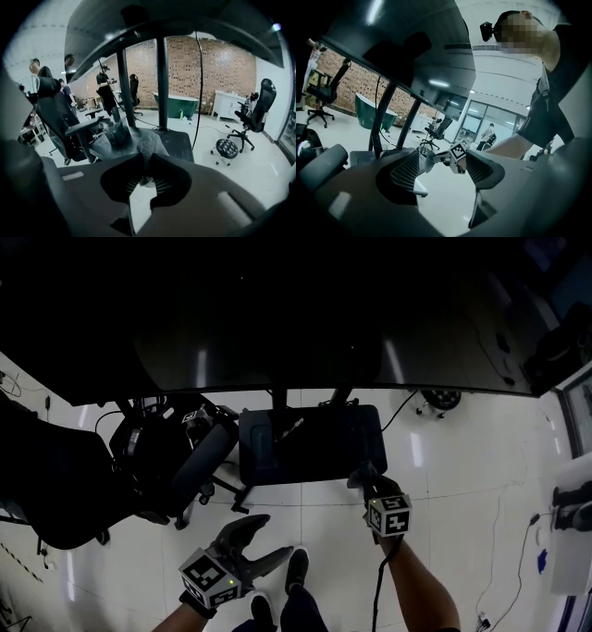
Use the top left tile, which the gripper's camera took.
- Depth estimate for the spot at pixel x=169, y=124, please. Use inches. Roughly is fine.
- 65 inches
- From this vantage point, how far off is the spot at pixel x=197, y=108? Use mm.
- 2070 millimetres
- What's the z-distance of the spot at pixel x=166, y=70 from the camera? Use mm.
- 248 millimetres
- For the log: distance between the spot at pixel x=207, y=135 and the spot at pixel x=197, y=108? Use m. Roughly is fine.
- 1.24 metres
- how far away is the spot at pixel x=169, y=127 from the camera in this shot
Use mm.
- 1566 millimetres
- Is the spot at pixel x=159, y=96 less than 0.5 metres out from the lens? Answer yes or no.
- Yes
